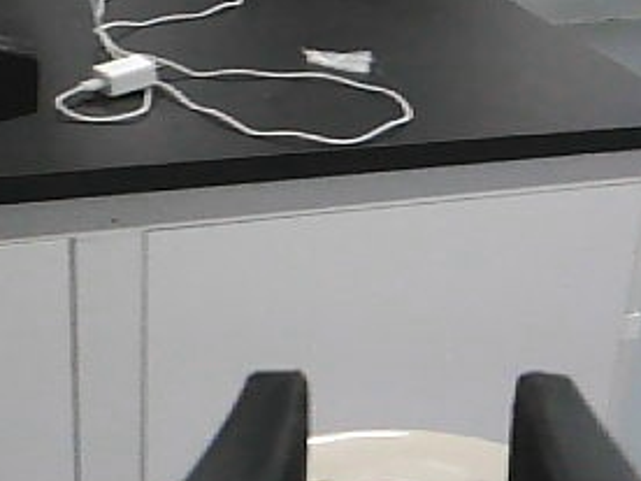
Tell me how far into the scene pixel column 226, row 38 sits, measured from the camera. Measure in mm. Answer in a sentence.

Pixel column 226, row 38 appears at a camera distance of 1256 mm.

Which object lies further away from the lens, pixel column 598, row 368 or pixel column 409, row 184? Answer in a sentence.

From the camera's viewpoint, the farther of pixel column 598, row 368 and pixel column 409, row 184 is pixel column 598, row 368.

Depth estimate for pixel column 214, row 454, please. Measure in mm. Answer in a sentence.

The image puts pixel column 214, row 454 at a depth of 104 mm.

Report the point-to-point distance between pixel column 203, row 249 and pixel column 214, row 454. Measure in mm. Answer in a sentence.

Going straight from pixel column 203, row 249 to pixel column 214, row 454 covers 890 mm.

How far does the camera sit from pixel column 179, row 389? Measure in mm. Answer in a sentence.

Pixel column 179, row 389 lies at roughly 1044 mm from the camera.

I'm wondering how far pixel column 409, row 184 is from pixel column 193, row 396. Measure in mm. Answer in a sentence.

The real-world distance between pixel column 193, row 396 and pixel column 409, row 184 is approximately 273 mm.

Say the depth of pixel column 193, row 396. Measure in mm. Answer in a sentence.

By my estimate, pixel column 193, row 396 is 1051 mm from the camera.

